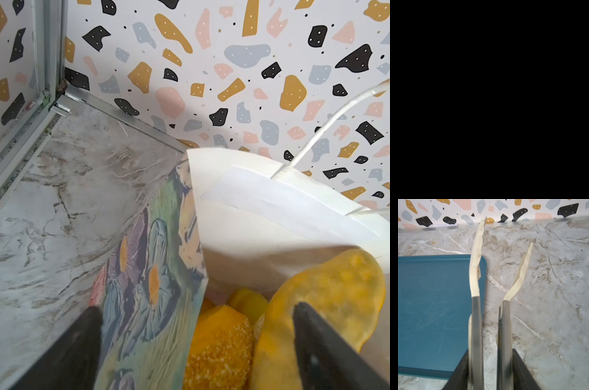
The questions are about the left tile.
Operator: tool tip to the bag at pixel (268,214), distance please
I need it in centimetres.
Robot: 11.6
